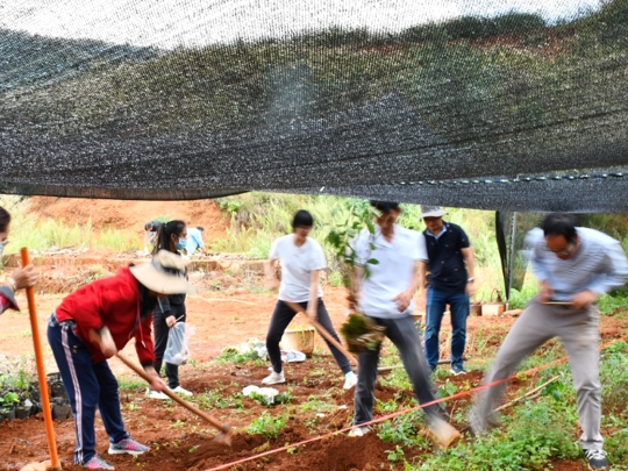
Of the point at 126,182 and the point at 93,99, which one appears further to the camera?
the point at 126,182

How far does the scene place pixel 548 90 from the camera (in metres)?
3.55

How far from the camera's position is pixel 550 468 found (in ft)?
15.3

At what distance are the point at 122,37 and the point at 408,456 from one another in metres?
3.39

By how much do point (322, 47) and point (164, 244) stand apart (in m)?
2.95

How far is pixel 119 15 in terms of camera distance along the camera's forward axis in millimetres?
2880

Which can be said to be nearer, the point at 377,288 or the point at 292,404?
the point at 377,288

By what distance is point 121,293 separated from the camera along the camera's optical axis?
175 inches

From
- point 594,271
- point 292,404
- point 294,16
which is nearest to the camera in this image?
point 294,16

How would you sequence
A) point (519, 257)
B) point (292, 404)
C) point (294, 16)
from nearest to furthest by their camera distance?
point (294, 16)
point (292, 404)
point (519, 257)

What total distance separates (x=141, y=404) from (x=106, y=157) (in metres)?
3.34

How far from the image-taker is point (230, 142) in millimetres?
4135

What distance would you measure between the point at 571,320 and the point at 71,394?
10.5 ft

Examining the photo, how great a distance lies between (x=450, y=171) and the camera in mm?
5066

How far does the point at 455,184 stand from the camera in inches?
258

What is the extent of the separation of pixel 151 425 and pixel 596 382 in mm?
3470

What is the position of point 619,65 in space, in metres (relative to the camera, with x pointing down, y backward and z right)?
(-0.72, -3.31, 1.29)

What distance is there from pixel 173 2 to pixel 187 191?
3.89 m

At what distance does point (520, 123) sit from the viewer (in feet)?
13.0

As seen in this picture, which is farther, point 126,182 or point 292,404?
point 292,404

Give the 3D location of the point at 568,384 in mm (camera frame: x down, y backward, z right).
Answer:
(1257, -6431, 2130)

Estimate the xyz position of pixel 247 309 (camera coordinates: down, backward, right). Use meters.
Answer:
(1.41, -14.01, -1.27)

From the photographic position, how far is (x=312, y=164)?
186 inches
